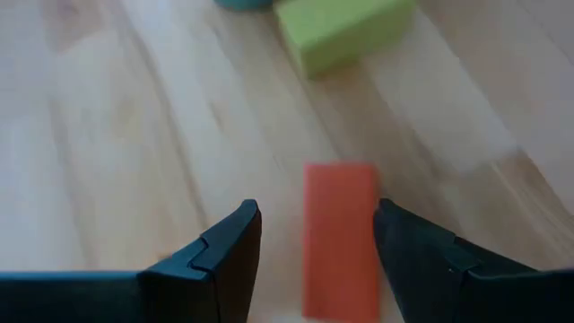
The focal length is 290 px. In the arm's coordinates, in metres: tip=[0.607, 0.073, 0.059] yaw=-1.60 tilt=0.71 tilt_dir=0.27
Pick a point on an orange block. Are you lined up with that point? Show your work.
Orange block: pixel (340, 235)
Going straight down, the gripper lands at: (320, 218)
Error right in the picture ≈ 0.008 m
Error up in the picture ≈ -0.007 m
Picture right, in the arm's axes = (cos(yaw), sin(yaw)) = (cos(-1.60), sin(-1.60)) = (-0.029, -1.000)
Picture up, in the arm's axes = (-sin(yaw), cos(yaw)) = (1.000, -0.029)
Move = error right × picture right + error up × picture up = 0.008 × (-0.029, -1.000) + (-0.007) × (1.000, -0.029) = (-0.007, -0.008) m
New position = tip + move = (0.607, 0.073) + (-0.007, -0.008) = (0.600, 0.065) m
Distance to move = √((-0.007)² + (-0.008)²) = 0.011 m
Lined up (within 0.02 m)? 0.011 < 0.02, so yes
